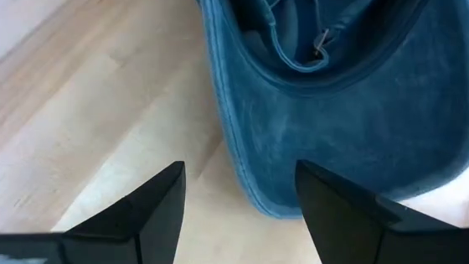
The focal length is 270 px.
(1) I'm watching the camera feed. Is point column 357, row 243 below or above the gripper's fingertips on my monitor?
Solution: below
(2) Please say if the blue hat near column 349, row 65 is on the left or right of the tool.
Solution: right
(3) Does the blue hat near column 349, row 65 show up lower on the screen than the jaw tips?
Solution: no
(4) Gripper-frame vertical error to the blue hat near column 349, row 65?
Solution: up 33 mm
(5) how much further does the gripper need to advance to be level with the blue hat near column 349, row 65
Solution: 83 mm
